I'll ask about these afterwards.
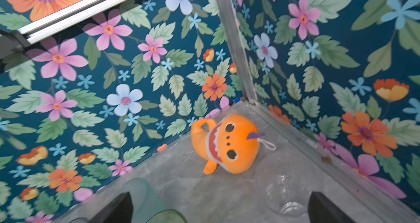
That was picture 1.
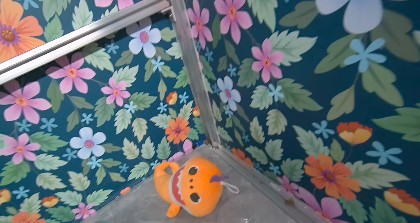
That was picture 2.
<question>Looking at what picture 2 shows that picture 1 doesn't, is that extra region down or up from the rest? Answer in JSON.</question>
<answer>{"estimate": "up"}</answer>
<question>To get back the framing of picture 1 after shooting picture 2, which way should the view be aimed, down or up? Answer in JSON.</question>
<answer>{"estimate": "down"}</answer>
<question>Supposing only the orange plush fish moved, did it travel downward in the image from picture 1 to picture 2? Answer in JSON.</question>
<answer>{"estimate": "yes"}</answer>
